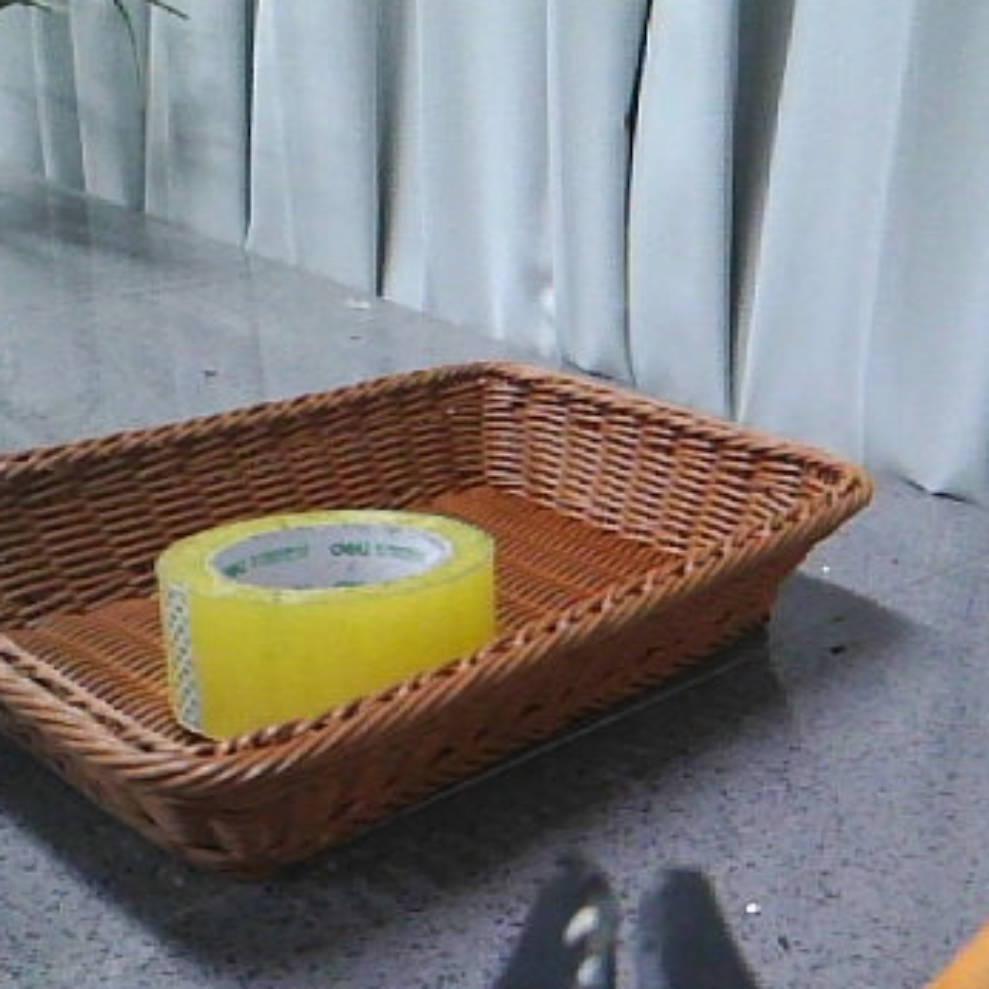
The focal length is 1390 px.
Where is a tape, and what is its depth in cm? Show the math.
Pixel: (294, 614)
Endpoints: (167, 640), (493, 586)
Size in the image = √((493 - 167)² + (640 - 586)²) = 330 px
Physical size ≈ 10.3 cm
Depth = focal length × physical size / size in the image = 1390 × 10.3 / 330 = 43.4 cm
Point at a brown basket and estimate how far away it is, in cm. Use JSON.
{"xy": [648, 523], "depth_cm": 63.5}
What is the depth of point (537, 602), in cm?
57.3
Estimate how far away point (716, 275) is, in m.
0.82
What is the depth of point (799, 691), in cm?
54.2
